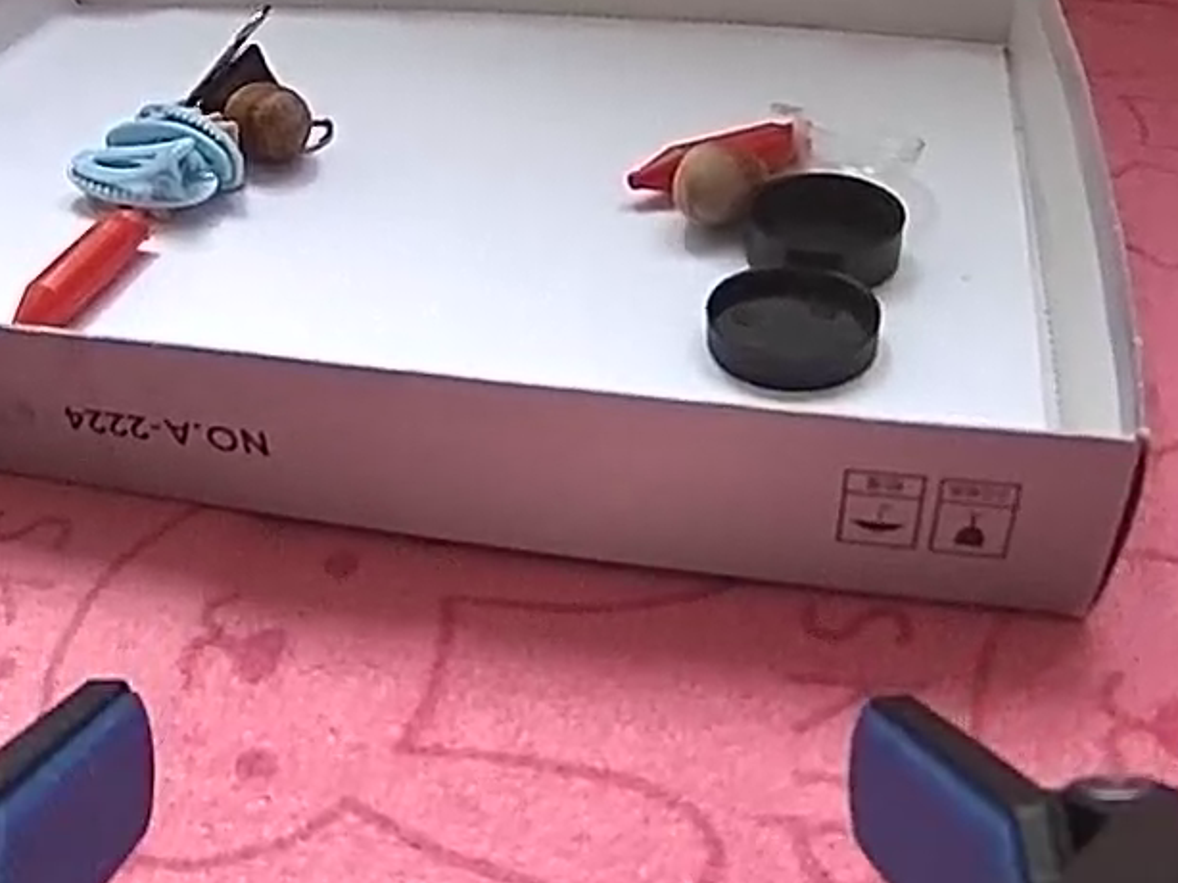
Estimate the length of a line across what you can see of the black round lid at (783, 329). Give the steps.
Physical size ≈ 3.4 cm
Edges: (706, 329), (879, 329)
Apparent size = 879 - 706 = 173 px
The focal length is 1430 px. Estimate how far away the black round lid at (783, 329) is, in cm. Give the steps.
Distance = focal length × physical size / apparent size = 1430 × 3.4 / 173 = 28.1 cm
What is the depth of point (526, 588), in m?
0.224
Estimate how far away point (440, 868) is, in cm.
18.2
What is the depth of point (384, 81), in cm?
37.7
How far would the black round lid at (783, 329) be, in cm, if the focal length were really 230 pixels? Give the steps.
Distance = focal length × physical size / apparent size = 230 × 3.4 / 173 = 4.5 cm
